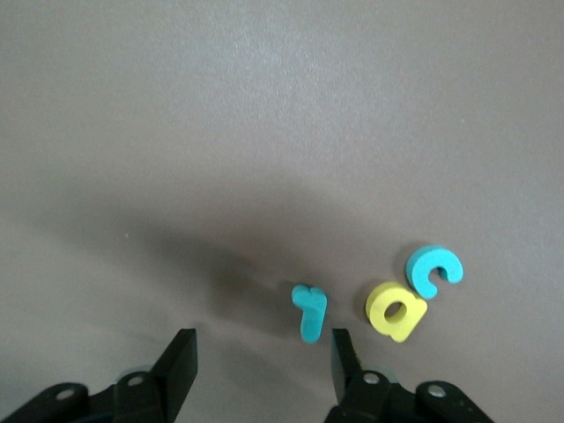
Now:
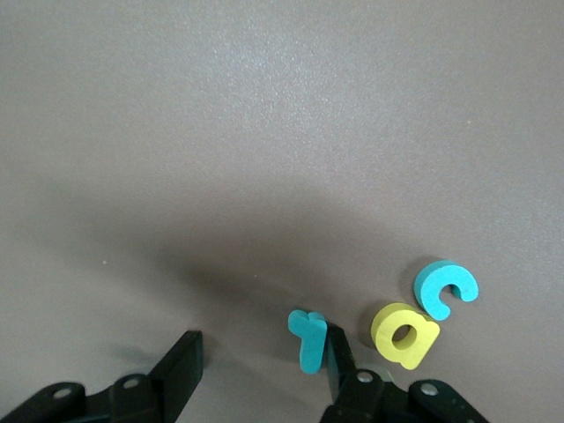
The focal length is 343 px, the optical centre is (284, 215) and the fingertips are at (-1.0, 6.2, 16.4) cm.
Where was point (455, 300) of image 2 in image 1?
[442, 280]
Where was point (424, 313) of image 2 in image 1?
[414, 291]
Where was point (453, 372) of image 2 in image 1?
[437, 346]
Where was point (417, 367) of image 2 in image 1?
[405, 340]
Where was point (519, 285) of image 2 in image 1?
[499, 270]
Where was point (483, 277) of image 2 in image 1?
[468, 261]
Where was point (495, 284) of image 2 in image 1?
[478, 268]
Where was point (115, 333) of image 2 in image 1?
[119, 319]
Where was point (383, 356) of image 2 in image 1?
[376, 329]
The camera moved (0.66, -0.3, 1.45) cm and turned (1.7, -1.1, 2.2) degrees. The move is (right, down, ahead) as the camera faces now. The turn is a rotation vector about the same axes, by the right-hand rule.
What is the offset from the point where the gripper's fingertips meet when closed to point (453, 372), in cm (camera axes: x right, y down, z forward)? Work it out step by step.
In image 1: (437, 346)
Lens distortion: small
Corrected for the turn = (437, 346) rotated by (-1.7, 1.1, -2.2) degrees = (452, 353)
Parallax in y = 353 − 372 = -19 px
Pixels from centre = 353 − 215 = 138 px
Depth = (focal length × move down − pixels from centre × move ahead) / parallax = (343 × (-0.3) − 138 × 1.45) / (-19) = (-102.9 − 200.1) / (-19) = -303 / (-19) = 15.9 cm
Right of the camera = (x − centre x) × depth / focal length = (453 − 284) × 15.9 / 343 = 7.8 cm
Down from the camera = (y − centre y) × depth / focal length = (372 − 215) × 15.9 / 343 = 7.3 cm
Offset = (right, down, depth) − fingertips = (7.8, 7.3, 15.9) − (-1.0, 6.2, 16.4) = (8.8, 1.1, -0.5) cm
Would closing now pinch that exact spot? no
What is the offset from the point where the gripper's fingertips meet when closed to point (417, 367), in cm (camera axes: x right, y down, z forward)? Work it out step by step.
In image 1: (405, 340)
Lens distortion: small
Corrected for the turn = (405, 340) rotated by (-1.7, 1.1, -2.2) degrees = (419, 348)
Parallax in y = 348 − 367 = -19 px
Pixels from centre = 348 − 215 = 133 px
Depth = (focal length × move down − pixels from centre × move ahead) / parallax = (343 × (-0.3) − 133 × 1.45) / (-19) = (-102.9 − 192.85) / (-19) = -295.75 / (-19) = 15.6 cm
Right of the camera = (x − centre x) × depth / focal length = (417 − 284) × 15.6 / 343 = 6.0 cm
Down from the camera = (y − centre y) × depth / focal length = (367 − 215) × 15.6 / 343 = 6.9 cm
Offset = (right, down, depth) − fingertips = (6.0, 6.9, 15.6) − (-1.0, 6.2, 16.4) = (7.0, 0.7, -0.8) cm
Would closing now pinch that exact spot? no
